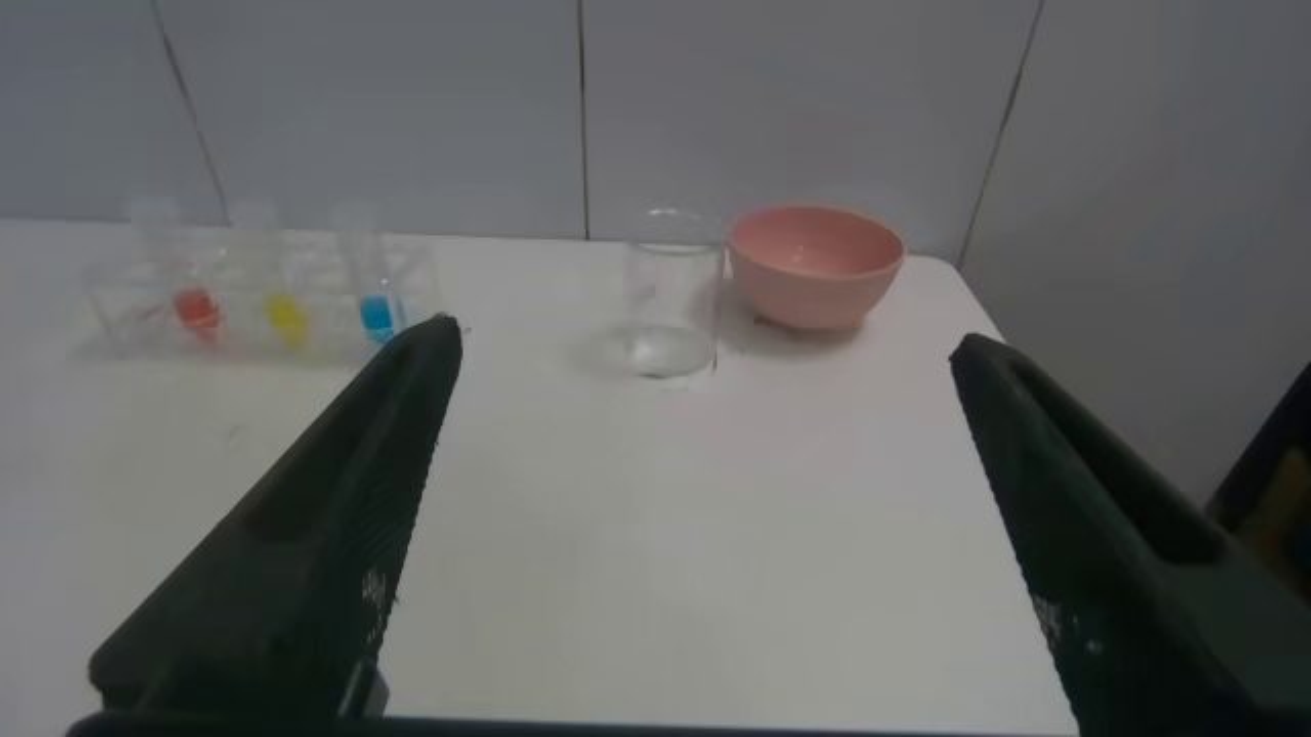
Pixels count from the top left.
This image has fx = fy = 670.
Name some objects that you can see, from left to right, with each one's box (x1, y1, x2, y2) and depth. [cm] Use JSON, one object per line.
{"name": "clear test tube rack", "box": [84, 231, 442, 364], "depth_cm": 59.9}
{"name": "test tube", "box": [231, 201, 311, 350], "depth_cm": 69.9}
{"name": "clear glass beaker", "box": [625, 211, 723, 377], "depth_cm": 53.6}
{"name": "pink bowl", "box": [729, 205, 905, 330], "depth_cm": 61.8}

